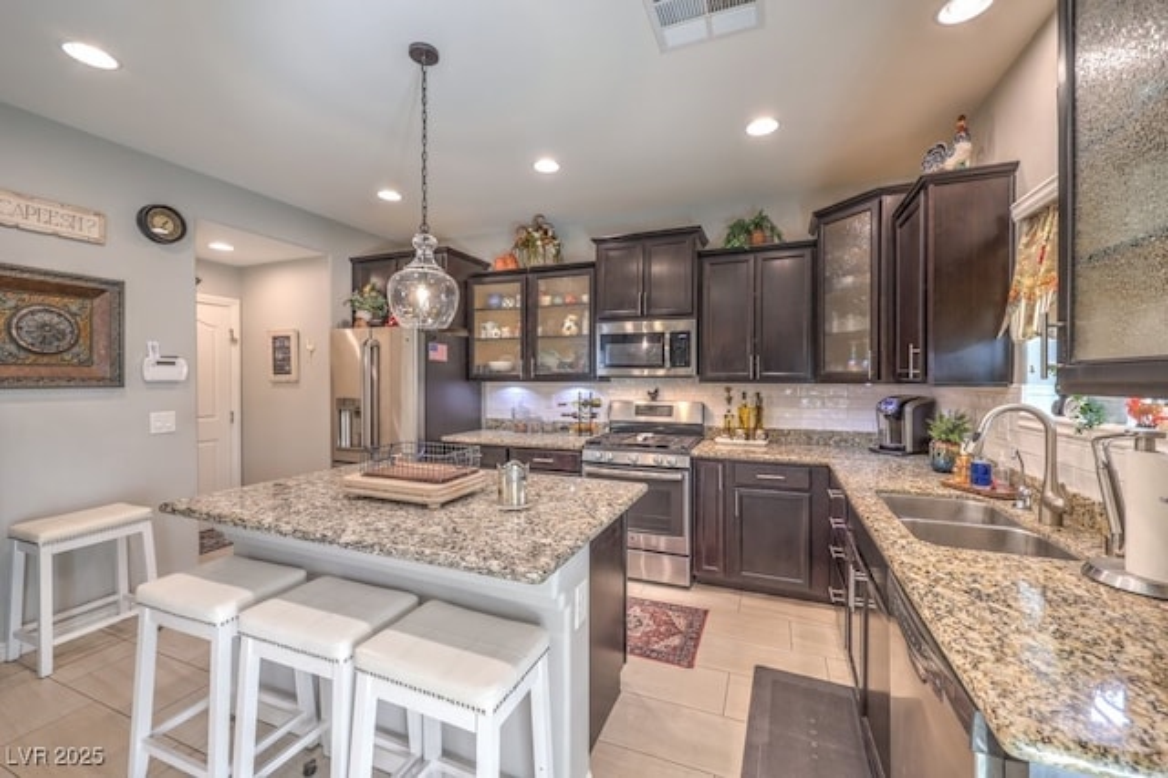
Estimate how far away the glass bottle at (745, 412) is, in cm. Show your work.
Endpoints: (744, 391), (746, 439)
True span ≈ 37.6 cm
Apparent span = √((746 - 744)² + (439 - 391)²) = 48 px
Focal length ≈ 480 px
Depth = focal length · true span / apparent span = 480 · 37.6 / 48 = 376.0 cm
